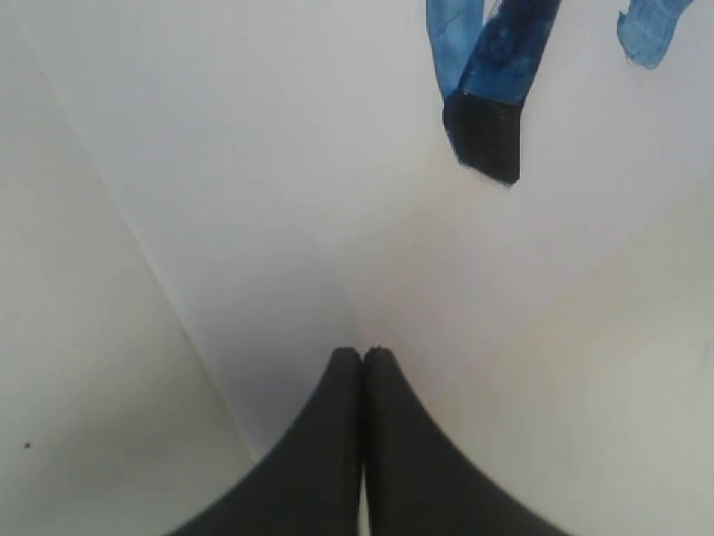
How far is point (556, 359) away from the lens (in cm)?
16.5

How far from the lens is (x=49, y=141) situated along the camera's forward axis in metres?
0.111

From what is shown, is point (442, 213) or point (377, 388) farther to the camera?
point (442, 213)

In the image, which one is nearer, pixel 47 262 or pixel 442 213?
pixel 47 262

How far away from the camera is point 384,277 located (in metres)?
0.142

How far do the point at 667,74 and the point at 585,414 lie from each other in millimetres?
146

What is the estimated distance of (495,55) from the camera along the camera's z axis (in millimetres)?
174

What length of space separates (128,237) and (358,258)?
0.054 m

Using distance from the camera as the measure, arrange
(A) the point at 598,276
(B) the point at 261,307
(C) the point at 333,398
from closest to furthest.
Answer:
(C) the point at 333,398, (B) the point at 261,307, (A) the point at 598,276

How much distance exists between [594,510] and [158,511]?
12.1 centimetres

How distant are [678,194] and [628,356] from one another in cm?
7.3

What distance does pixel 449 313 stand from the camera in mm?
150

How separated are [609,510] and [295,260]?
0.391ft

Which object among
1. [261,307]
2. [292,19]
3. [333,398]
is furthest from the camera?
[292,19]

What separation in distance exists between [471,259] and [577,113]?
76 mm

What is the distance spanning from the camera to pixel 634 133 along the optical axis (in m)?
0.207

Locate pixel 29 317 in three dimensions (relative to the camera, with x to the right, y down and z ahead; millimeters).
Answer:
(-60, 14, 103)

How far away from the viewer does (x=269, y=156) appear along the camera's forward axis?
13.4 centimetres

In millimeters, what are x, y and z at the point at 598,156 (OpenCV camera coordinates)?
(86, -30, 194)

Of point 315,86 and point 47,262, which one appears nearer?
point 47,262

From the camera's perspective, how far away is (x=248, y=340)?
0.122m

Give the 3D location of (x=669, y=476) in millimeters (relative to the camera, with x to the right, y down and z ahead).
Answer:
(100, 74, 176)

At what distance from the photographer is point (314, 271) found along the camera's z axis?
133 mm
